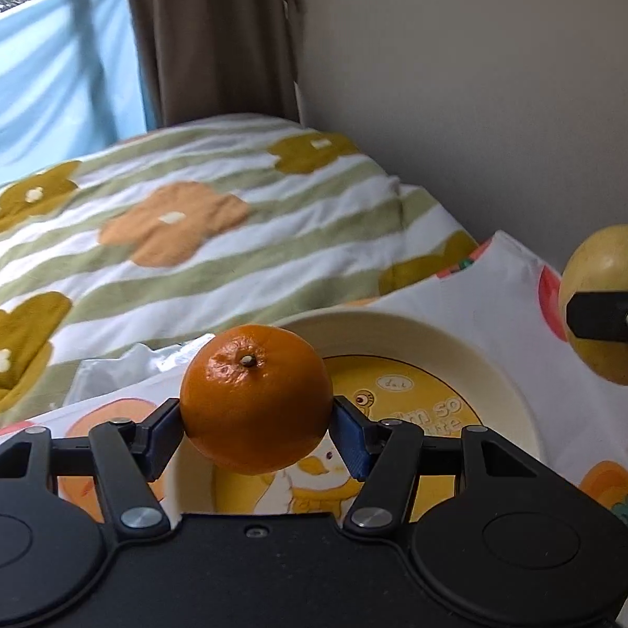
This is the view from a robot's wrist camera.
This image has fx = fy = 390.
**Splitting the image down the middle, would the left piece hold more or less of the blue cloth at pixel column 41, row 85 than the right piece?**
More

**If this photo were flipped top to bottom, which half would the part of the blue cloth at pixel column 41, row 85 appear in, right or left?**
Left

